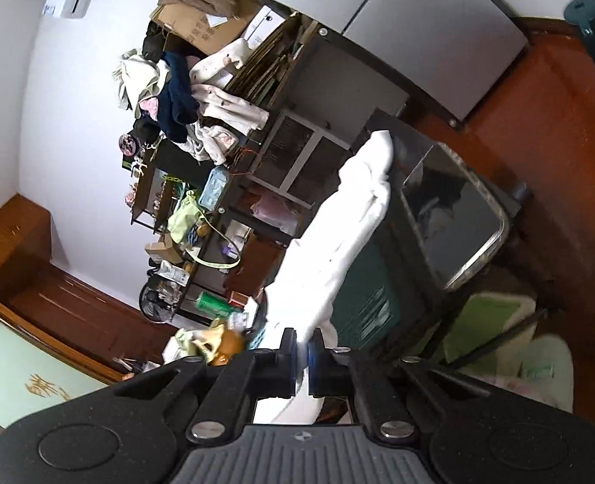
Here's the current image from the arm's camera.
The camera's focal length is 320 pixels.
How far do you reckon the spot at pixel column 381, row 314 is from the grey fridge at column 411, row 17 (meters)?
1.093
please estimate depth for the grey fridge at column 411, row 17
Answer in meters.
0.880
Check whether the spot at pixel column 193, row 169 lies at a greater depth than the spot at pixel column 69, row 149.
nope
